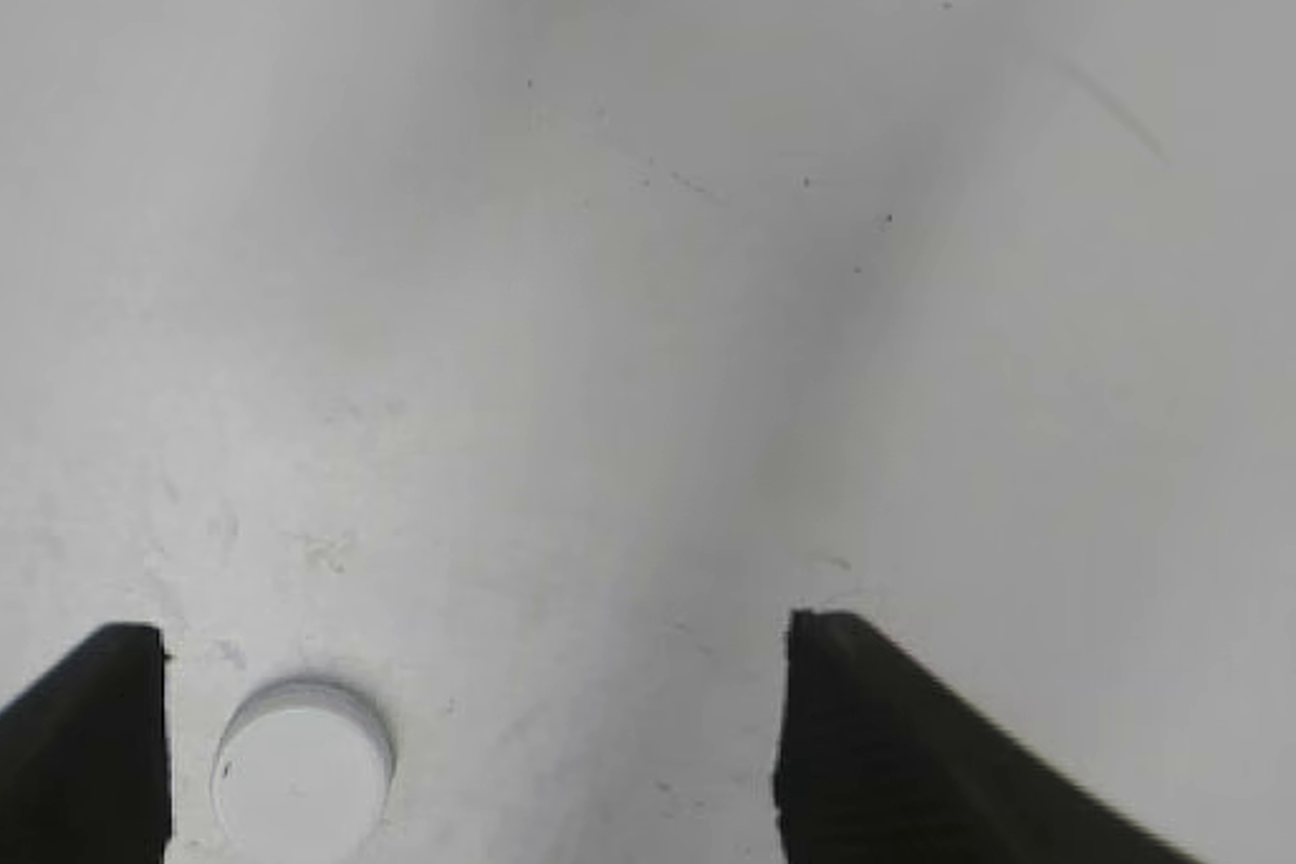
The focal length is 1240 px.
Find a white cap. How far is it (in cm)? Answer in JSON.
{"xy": [304, 754], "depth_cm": 27.1}
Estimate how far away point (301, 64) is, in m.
0.25
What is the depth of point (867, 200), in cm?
26.0
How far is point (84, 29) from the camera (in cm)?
24.6
